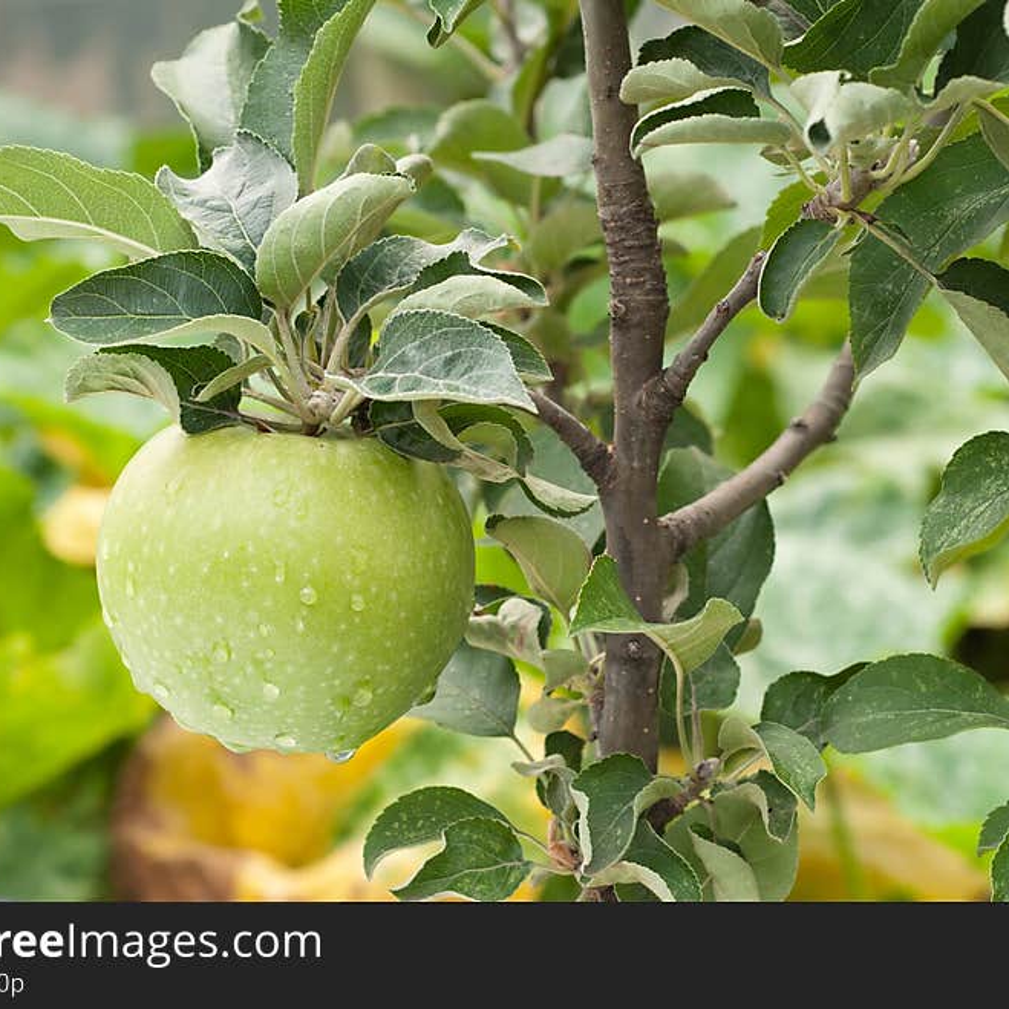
1. Length of the straight line joining the leaf stem at column 933, row 147 and the green apple at column 284, row 584? (Unit: cm)
16.1cm
2. So which is further, the twig at column 766, row 464 or the leaf stem at column 933, row 147?
the twig
3. Going by depth from the camera, is the spot at column 480, row 43 the nearer one relative to the spot at column 619, row 473? True or false?
false
4. What is the distance between the twig at column 766, row 464 and the green leaf at column 40, row 202, measured point to point? (Unit: cm)
19.1cm
5. Where along the depth axis is the green leaf at column 40, row 202, counting from the camera? (Unit: cm)
46.6cm
6. Give me the range from the camera to the green apple at column 284, row 584. (Unit: cm)
46.6cm
7. What's the distance from my viewpoint to the spot at column 991, row 300? (Unit: cm)
47.4cm
8. How far is the spot at column 267, row 567 from where the picture was taken? (Unit: cm)
46.6cm
